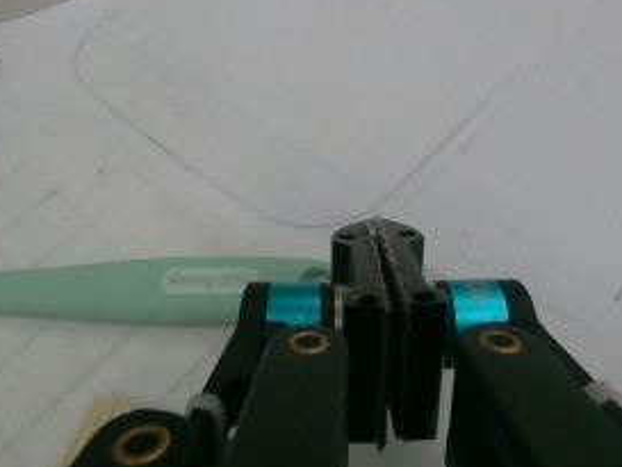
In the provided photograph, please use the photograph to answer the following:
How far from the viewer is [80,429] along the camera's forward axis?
0.112 meters

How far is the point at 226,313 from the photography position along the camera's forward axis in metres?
0.104

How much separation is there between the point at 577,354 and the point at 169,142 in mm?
128

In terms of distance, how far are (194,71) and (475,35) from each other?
97 mm

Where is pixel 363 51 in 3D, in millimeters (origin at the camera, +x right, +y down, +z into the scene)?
(18, -62, 170)

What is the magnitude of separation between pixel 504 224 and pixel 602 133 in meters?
0.043

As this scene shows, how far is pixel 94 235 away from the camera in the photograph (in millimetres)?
143

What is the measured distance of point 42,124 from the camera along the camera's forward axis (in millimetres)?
172

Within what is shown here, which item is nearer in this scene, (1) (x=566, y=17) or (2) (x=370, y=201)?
(2) (x=370, y=201)

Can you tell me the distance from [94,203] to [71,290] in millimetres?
35

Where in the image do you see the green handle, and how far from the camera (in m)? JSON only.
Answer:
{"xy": [121, 288], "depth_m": 0.110}

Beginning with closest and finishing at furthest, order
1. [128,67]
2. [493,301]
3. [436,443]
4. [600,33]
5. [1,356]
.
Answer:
[493,301], [436,443], [1,356], [600,33], [128,67]

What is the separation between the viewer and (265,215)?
138mm

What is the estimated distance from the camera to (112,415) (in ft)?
0.370

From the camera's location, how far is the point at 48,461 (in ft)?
0.360

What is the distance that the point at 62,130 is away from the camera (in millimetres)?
169

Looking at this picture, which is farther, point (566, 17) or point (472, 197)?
point (566, 17)

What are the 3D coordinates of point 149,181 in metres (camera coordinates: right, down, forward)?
(-0.049, -0.016, 0.151)
